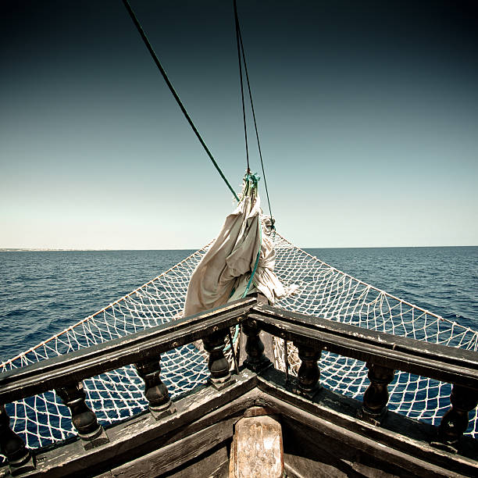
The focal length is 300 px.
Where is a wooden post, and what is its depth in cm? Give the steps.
Pixel: (456, 418)
Edges: (444, 448), (468, 388)
Span in pixels = √((468 - 444)² + (448 - 388)²) = 65 px
True span ≈ 31.0 cm
Distance from the camera = focal length × true span / span in pixels = 300 × 31.0 / 65 = 143.1 cm
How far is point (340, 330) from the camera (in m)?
1.688
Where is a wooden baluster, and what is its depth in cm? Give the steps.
Pixel: (82, 415)
Edges: (66, 385), (98, 446)
Span in pixels = √((98 - 66)² + (446 - 385)²) = 69 px
True span ≈ 37.1 cm
Distance from the camera = focal length × true span / span in pixels = 300 × 37.1 / 69 = 161.3 cm
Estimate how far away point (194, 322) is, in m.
1.855
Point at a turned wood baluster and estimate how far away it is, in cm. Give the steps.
Pixel: (155, 388)
Edges: (145, 361), (163, 415)
Span in pixels = √((163 - 145)² + (415 - 361)²) = 57 px
True span ≈ 34.3 cm
Distance from the camera = focal length × true span / span in pixels = 300 × 34.3 / 57 = 180.5 cm
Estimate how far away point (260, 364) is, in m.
2.166
